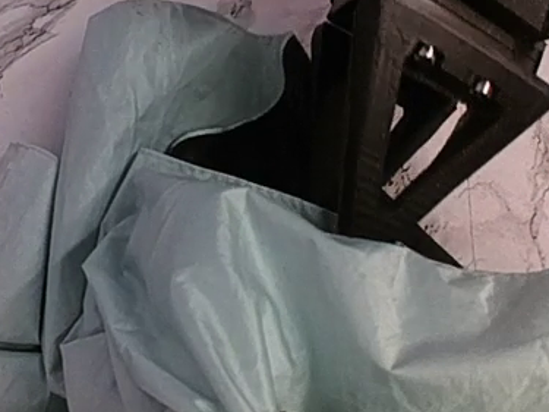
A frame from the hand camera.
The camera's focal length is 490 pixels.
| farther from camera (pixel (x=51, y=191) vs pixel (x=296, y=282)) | pixel (x=51, y=191) |
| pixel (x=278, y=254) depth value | 10.5 cm |
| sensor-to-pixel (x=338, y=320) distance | 9.8 cm |
